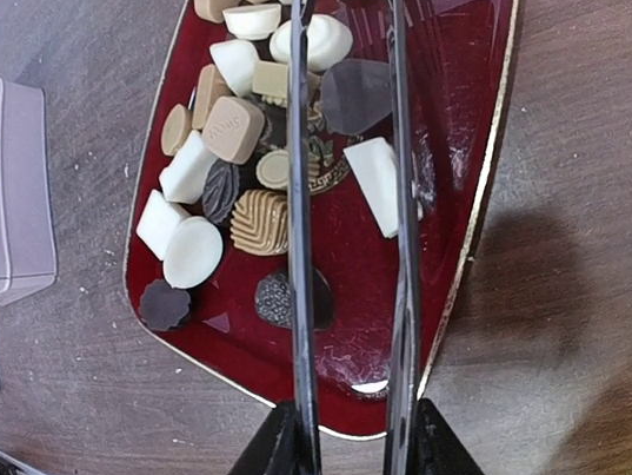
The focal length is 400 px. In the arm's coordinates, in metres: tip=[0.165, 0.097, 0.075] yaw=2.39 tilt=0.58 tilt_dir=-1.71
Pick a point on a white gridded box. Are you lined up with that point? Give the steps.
White gridded box: pixel (11, 261)
Going straight down, the gripper lands at: (354, 415)
Offset right in the image ≈ -0.278 m
Offset up in the image ≈ 0.022 m
Image right, in the arm's axes = (cos(yaw), sin(yaw)) = (cos(2.39), sin(2.39)) = (-0.731, 0.683)
Image up, in the arm's axes = (-sin(yaw), cos(yaw)) = (-0.683, -0.731)
Move = offset right × image right + offset up × image up = -0.278 × (-0.731, 0.683) + 0.022 × (-0.683, -0.731) = (0.188, -0.206) m
Goal = tip + move = (0.165, 0.097) + (0.188, -0.206) = (0.353, -0.109) m
Length of the move = √(0.188² + (-0.206)²) = 0.279 m
Lined up (within 0.02 m)? 0.279 ≥ 0.02, so no
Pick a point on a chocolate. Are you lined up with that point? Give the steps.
Chocolate: pixel (166, 305)
Going straight down, the gripper lands at: (354, 415)
Offset right in the image ≈ -0.119 m
Offset up in the image ≈ 0.009 m
Image right, in the arm's axes = (cos(yaw), sin(yaw)) = (cos(2.39), sin(2.39)) = (-0.731, 0.683)
Image up, in the arm's axes = (-sin(yaw), cos(yaw)) = (-0.683, -0.731)
Move = offset right × image right + offset up × image up = -0.119 × (-0.731, 0.683) + 0.009 × (-0.683, -0.731) = (0.081, -0.088) m
Goal = tip + move = (0.165, 0.097) + (0.081, -0.088) = (0.246, 0.009) m
Length of the move = √(0.081² + (-0.088)²) = 0.120 m
Lined up (within 0.02 m)? 0.120 ≥ 0.02, so no
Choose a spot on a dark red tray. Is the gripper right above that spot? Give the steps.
Dark red tray: pixel (464, 1)
Going straight down, the gripper lands at: (354, 415)
Offset right in the image ≈ 0.028 m
Offset up in the image ≈ 0.144 m
Image right, in the arm's axes = (cos(yaw), sin(yaw)) = (cos(2.39), sin(2.39)) = (-0.731, 0.683)
Image up, in the arm's axes = (-sin(yaw), cos(yaw)) = (-0.683, -0.731)
Move = offset right × image right + offset up × image up = 0.028 × (-0.731, 0.683) + 0.144 × (-0.683, -0.731) = (-0.119, -0.086) m
Goal = tip + move = (0.165, 0.097) + (-0.119, -0.086) = (0.046, 0.011) m
Length of the move = √((-0.119)² + (-0.086)²) = 0.147 m
Lined up (within 0.02 m)? 0.147 ≥ 0.02, so no
